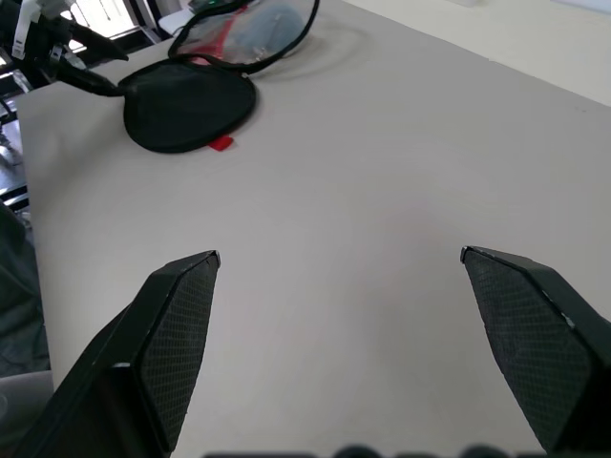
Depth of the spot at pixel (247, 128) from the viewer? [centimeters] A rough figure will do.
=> 41 centimeters.
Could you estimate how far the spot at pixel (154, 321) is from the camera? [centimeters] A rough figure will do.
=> It's 7 centimeters away.
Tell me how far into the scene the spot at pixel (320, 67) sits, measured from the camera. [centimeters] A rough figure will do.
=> That's 46 centimeters.
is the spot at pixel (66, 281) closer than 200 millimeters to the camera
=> No.
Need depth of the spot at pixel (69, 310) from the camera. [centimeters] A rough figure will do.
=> The spot at pixel (69, 310) sits about 29 centimeters away.
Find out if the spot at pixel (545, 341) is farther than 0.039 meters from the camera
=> Yes.
